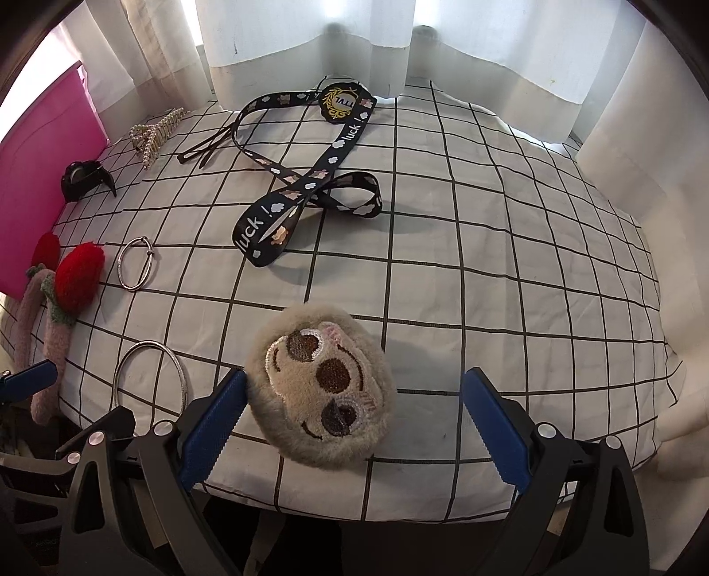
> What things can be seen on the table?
A fuzzy round plush face, a printed lanyard strap, metal rings, a hair claw clip, a gold-toned clip, fuzzy red-tipped items and part of a pink object.
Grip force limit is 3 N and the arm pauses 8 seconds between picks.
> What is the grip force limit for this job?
3 N
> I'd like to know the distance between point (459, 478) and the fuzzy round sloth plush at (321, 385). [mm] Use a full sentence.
The segment joining point (459, 478) and the fuzzy round sloth plush at (321, 385) has a length of 97 mm.
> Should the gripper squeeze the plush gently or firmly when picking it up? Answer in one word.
Gently
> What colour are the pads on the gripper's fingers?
Dark blue
